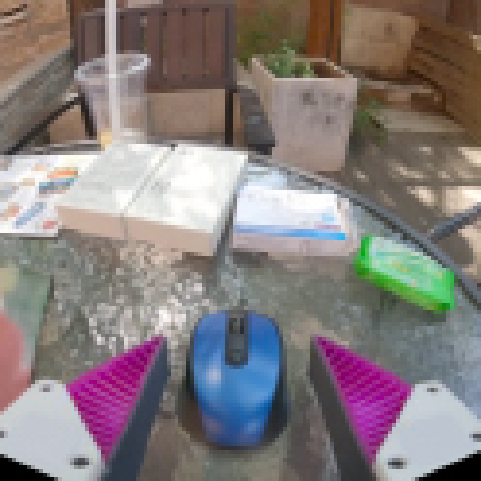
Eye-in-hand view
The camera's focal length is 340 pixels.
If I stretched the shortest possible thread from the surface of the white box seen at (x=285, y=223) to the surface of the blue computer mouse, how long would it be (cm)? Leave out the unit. 8
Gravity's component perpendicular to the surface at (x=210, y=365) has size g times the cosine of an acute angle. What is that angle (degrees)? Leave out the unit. 14
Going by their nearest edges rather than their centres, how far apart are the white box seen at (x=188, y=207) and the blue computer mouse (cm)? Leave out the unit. 7
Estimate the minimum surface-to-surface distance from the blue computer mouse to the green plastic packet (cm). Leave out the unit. 9
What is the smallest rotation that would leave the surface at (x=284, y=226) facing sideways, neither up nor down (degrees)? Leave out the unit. 89
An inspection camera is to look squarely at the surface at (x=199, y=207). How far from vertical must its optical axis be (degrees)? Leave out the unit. 2
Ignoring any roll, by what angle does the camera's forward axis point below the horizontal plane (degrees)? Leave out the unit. 45
